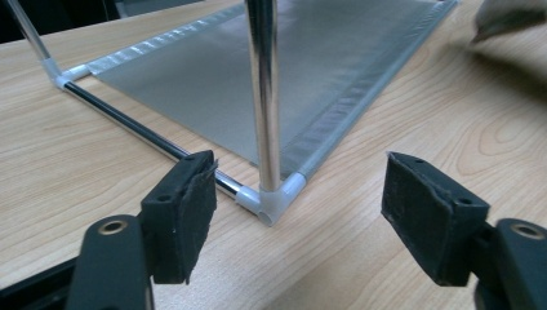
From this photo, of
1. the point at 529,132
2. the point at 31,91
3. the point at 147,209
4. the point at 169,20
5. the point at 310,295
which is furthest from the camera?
the point at 169,20

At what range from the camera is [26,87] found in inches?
10.79

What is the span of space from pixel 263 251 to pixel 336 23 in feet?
1.10

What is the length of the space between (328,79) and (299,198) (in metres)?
0.15

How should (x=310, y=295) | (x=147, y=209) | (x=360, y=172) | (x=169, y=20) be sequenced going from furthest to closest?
(x=169, y=20) → (x=360, y=172) → (x=310, y=295) → (x=147, y=209)

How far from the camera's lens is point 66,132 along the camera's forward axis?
22.1 cm

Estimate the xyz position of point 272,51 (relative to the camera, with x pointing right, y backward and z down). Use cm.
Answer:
(0.0, -8.7, -3.3)

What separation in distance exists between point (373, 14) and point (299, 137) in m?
0.29

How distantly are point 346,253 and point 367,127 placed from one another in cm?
10.9

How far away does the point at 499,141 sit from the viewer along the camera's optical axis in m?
0.20

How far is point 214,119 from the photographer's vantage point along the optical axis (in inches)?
9.03

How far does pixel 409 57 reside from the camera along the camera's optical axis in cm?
30.1

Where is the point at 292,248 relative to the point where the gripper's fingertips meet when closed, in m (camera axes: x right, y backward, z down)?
(0.000, -0.035, 0.042)

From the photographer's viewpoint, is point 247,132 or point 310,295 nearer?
point 310,295

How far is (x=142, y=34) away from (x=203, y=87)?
176mm

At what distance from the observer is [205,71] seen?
0.947 ft

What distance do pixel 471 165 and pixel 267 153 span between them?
14.7 cm

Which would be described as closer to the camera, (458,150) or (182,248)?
(182,248)

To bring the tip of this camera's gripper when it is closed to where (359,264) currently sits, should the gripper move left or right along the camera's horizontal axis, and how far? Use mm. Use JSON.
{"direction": "right", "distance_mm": 33}

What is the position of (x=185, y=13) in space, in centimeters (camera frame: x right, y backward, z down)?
(-13.6, -42.5, -21.7)

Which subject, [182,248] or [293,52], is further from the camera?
[293,52]

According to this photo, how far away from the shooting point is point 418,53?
0.31m

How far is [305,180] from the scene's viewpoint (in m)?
0.17

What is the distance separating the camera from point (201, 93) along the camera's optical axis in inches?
10.19

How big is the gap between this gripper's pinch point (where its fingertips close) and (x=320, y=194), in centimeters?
6.5

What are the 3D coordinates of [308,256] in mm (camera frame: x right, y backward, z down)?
(18, -145, 52)

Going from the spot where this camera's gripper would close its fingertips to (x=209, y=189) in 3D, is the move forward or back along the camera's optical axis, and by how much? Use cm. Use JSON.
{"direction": "back", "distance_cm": 2.2}
